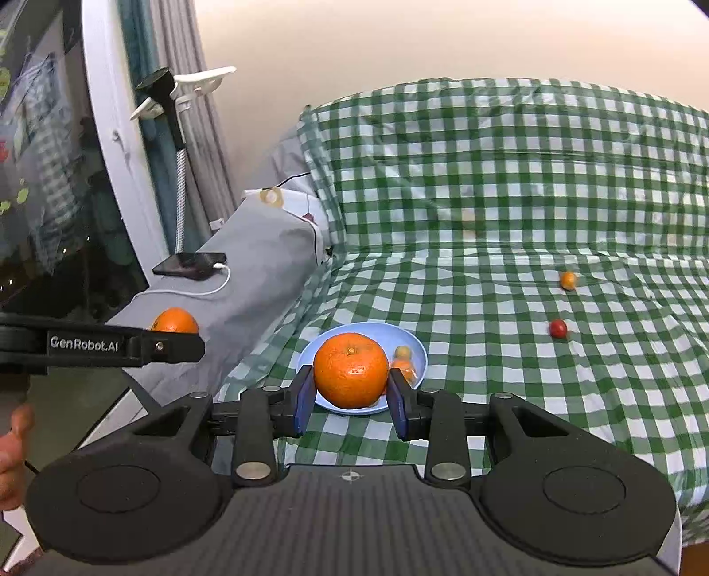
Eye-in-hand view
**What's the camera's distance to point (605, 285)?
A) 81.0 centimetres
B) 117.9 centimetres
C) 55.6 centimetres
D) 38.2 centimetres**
C)

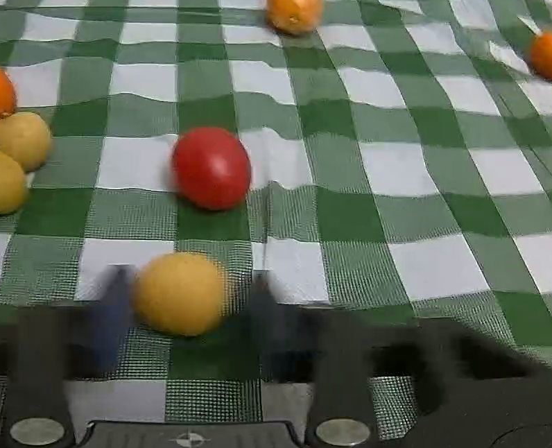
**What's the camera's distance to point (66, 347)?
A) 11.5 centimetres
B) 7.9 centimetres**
B)

